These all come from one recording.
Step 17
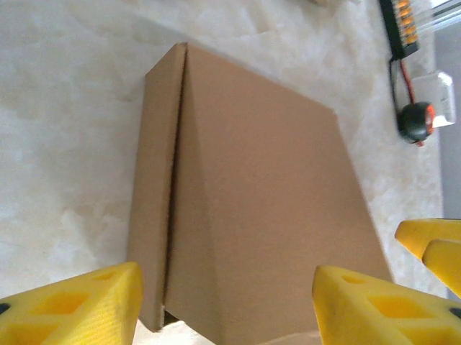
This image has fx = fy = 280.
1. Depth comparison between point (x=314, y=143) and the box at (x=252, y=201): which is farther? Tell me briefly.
Point (x=314, y=143) is further away.
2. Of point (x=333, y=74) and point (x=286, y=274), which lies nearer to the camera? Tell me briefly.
Point (x=286, y=274) is closer.
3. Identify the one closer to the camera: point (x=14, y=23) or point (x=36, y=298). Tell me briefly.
It looks like point (x=36, y=298) is nearer.
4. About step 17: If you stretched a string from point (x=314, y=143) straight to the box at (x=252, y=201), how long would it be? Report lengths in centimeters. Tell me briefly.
Just about 8.3cm.
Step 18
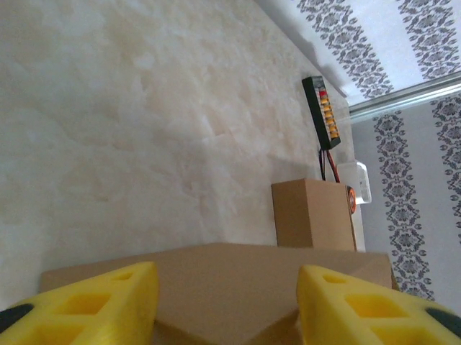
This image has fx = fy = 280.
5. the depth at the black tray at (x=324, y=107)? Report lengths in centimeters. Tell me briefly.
54.7cm or so.
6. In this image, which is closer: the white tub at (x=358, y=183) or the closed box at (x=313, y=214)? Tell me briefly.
The closed box, it seems.
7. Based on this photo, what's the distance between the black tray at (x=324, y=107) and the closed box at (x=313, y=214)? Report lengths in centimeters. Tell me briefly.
Estimated: 27.4cm.
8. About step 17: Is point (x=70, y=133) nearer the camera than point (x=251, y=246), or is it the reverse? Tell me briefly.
Point (x=251, y=246) is the nearer one.
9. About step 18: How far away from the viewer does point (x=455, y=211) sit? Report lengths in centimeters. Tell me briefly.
Approximately 61.2cm.
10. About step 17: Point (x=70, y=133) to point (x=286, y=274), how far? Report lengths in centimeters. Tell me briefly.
It comes to 14.3cm.
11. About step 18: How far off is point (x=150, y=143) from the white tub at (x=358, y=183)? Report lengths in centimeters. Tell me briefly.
About 45.4cm apart.
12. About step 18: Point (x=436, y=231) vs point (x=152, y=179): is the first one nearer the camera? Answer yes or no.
no
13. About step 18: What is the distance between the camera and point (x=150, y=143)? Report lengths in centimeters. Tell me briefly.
Roughly 25.2cm.
